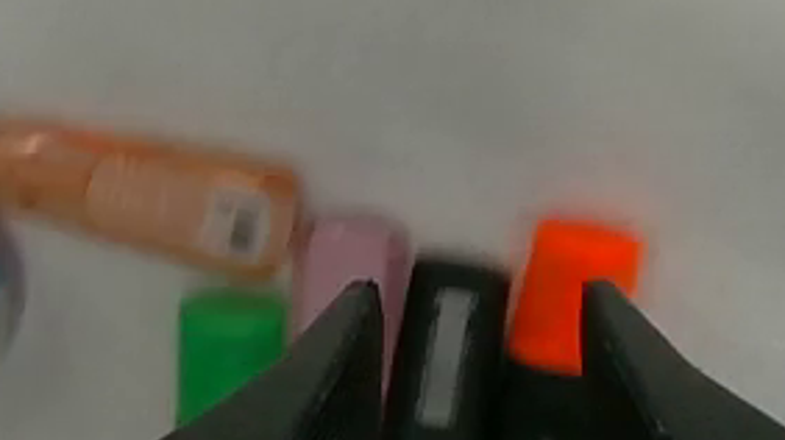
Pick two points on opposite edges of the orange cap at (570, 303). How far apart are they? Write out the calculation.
Physical span ≈ 3.6 cm
Edges: (551, 371), (594, 221)
Span in the image = √((594 − 551)² + (371 − 221)²) = 156 px
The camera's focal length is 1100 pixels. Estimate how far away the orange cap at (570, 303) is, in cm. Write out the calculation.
Distance = focal length × physical span ÷ span in the image = 1100 × 3.6 ÷ 156 = 25.4 cm
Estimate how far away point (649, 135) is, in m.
0.260
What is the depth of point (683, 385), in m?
0.105
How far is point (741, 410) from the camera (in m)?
0.099
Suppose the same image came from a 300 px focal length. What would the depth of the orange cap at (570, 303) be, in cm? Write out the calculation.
Distance = focal length × physical span ÷ span in the image = 300 × 3.6 ÷ 156 = 6.9 cm
